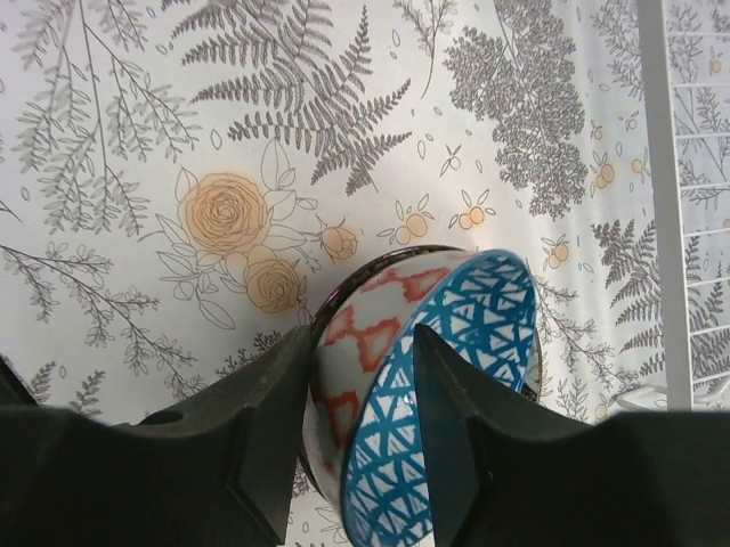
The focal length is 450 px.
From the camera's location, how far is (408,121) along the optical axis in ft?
0.785

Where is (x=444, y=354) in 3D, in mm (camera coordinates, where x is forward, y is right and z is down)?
(113, 20, 19)

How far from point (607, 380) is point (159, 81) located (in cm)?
30.2

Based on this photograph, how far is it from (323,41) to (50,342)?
192mm

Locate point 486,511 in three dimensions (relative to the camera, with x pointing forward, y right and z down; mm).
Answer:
(64, 17, 34)

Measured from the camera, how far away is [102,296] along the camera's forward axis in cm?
20.2

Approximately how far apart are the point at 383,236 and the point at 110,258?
0.131 m

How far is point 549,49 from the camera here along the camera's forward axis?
26.2cm

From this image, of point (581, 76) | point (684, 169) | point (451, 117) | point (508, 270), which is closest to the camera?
point (508, 270)

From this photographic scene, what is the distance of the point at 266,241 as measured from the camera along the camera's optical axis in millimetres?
221

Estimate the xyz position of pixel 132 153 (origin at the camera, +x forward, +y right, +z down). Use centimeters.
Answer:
(20.3, -10.6, -5.7)

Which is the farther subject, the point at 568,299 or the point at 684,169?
the point at 684,169

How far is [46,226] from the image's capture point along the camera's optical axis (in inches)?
7.67

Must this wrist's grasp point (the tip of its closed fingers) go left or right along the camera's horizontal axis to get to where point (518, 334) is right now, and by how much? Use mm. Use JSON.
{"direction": "right", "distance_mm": 66}

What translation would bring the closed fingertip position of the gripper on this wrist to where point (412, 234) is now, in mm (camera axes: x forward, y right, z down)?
(92, 27, -43)

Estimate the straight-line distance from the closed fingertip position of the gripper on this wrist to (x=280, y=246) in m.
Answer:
0.091

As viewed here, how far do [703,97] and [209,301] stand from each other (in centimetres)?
33.8

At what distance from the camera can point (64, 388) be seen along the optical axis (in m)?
0.198

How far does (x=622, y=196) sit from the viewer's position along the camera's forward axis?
28.0cm

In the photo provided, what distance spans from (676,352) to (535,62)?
0.180 m

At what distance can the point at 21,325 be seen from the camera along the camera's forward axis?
19.3 centimetres

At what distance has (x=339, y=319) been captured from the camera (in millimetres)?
152

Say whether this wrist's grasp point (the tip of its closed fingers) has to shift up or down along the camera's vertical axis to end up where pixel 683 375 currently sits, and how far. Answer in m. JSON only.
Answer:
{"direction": "down", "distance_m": 0.031}

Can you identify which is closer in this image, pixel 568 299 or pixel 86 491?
pixel 86 491

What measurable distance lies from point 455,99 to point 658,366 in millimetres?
217

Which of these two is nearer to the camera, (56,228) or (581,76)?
(56,228)

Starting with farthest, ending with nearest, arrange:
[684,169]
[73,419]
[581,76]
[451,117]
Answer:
1. [684,169]
2. [581,76]
3. [451,117]
4. [73,419]
